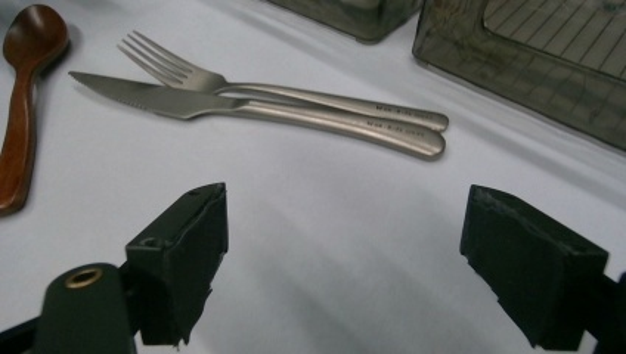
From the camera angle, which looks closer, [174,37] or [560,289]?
[560,289]

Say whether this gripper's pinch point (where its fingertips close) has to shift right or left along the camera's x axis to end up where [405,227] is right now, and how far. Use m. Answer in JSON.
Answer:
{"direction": "right", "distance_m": 0.030}

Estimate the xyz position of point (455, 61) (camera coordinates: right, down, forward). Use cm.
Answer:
(7.8, -6.3, 17.5)

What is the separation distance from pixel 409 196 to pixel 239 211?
0.08 meters

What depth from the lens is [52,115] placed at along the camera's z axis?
193 millimetres

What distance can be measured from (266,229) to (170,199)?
1.97 inches

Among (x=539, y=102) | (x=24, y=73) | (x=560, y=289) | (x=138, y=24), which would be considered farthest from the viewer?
(x=138, y=24)

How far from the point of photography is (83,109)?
19.4 cm

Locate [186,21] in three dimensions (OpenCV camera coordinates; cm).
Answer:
(-9.7, -11.9, 24.5)

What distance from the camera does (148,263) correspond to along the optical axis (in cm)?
6.1

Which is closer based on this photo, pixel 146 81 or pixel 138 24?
pixel 146 81

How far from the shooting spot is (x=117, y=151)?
6.76 inches

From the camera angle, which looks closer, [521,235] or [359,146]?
[521,235]

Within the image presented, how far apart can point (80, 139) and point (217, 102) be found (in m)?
0.08

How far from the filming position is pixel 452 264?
123 mm

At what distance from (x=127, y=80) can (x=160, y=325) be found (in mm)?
181

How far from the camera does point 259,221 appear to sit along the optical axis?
0.462ft

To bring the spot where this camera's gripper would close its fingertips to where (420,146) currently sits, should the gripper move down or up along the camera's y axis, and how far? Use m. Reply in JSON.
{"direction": "up", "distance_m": 0.021}

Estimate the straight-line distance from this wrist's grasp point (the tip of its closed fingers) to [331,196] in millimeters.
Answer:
33

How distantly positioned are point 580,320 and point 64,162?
217 mm

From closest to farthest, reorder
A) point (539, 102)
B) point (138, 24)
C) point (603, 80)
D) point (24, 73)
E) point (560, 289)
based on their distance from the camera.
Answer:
point (560, 289), point (603, 80), point (539, 102), point (24, 73), point (138, 24)

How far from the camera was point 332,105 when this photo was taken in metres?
0.17

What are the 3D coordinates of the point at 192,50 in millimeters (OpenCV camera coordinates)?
(-83, -87, 221)

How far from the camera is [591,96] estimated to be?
0.464ft

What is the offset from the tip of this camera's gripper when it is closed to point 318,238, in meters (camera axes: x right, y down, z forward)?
(-0.007, 0.019, 0.022)

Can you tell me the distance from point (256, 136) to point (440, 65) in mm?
112

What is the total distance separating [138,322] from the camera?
0.207ft
